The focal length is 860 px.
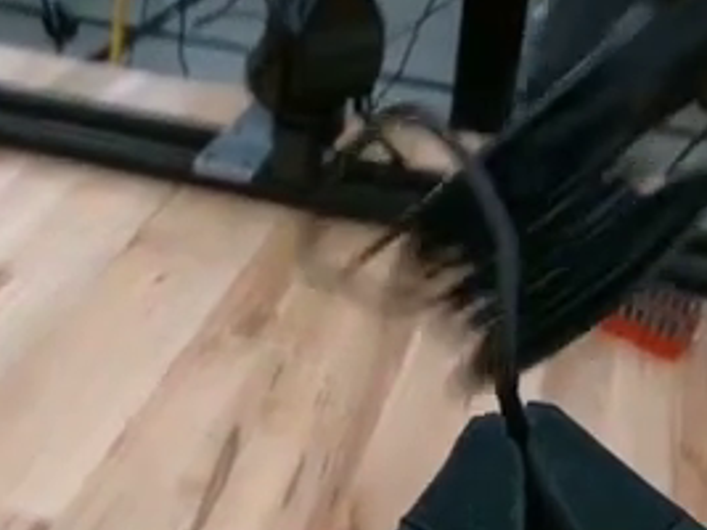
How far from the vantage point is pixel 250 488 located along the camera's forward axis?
46.6 cm

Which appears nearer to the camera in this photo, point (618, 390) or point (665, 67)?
point (665, 67)

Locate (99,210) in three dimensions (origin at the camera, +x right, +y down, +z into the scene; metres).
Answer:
(-0.193, -0.041, 0.680)

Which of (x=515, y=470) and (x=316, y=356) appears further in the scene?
(x=316, y=356)

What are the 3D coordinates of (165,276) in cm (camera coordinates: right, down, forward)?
(-13.0, 0.9, 61.5)

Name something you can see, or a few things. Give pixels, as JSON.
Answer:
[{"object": "disc", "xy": [499, 261]}, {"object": "thin wire", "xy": [507, 398]}]

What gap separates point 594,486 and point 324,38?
551mm

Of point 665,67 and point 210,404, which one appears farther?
point 210,404

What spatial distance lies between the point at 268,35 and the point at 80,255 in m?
0.206

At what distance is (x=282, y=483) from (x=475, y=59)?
2.272 ft

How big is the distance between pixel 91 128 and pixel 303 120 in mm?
223

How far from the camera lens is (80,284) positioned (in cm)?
60.6

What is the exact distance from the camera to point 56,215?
2.201 feet

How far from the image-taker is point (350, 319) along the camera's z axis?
1.925 feet

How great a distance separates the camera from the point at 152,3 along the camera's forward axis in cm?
312.5

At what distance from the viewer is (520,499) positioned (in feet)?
0.265

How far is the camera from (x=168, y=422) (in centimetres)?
50.5

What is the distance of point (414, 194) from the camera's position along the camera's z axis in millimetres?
680
